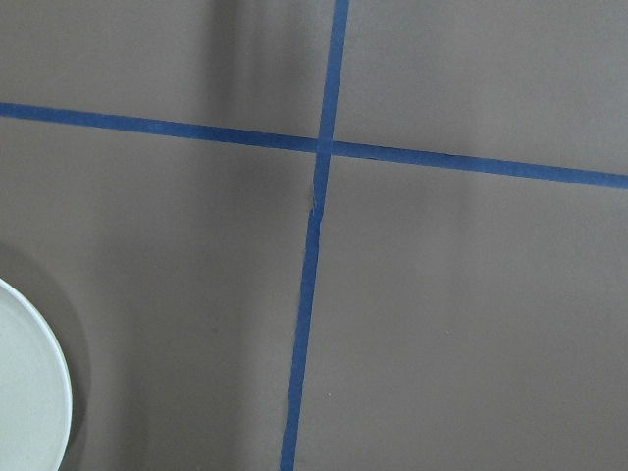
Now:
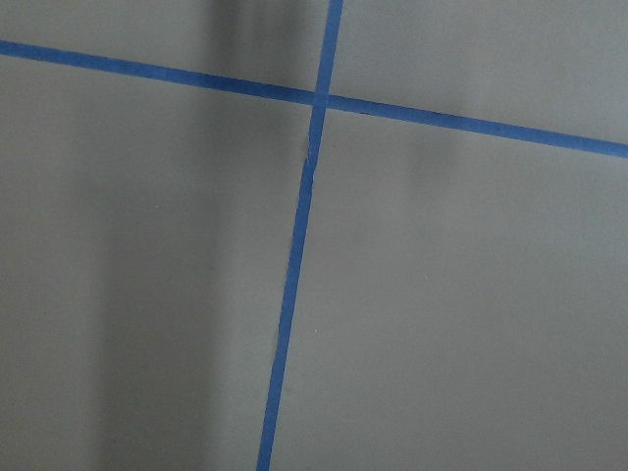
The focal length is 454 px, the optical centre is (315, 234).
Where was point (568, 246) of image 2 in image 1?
[602, 292]
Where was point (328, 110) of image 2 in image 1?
[333, 157]
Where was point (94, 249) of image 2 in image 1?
[90, 314]
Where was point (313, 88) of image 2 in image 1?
[316, 135]
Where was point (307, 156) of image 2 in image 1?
[313, 206]
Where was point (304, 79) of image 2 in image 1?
[307, 127]
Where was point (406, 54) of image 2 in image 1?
[413, 95]
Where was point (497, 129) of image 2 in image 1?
[515, 168]
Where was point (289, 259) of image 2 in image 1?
[298, 317]
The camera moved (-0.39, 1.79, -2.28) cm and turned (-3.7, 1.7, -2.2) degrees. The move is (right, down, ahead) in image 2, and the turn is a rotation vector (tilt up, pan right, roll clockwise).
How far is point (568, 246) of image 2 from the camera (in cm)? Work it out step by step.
In image 1: (602, 292)
Lens distortion: small
Corrected for the turn = (602, 292) rotated by (3.7, -1.7, 2.2) degrees = (580, 272)
Disparity in y = 272 - 246 = 26 px
Pixels from centre = 272 - 234 = 38 px
Depth = (focal length * move down - pixels from centre * move ahead) / disparity = (454 * 1.79 - 38 * (-2.28)) / 26 = (812.66 - (-86.64)) / 26 = 899.3 / 26 = 34.6 cm
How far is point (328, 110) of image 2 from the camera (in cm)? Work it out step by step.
In image 1: (333, 157)
Lens distortion: small
Corrected for the turn = (333, 157) rotated by (3.7, -1.7, 2.2) degrees = (323, 127)
Disparity in y = 127 - 110 = 17 px
Pixels from centre = 127 - 234 = -107 px
Depth = (focal length * move down - pixels from centre * move ahead) / disparity = (454 * 1.79 - (-107) * (-2.28)) / 17 = (812.66 - 243.96) / 17 = 568.7 / 17 = 33.5 cm
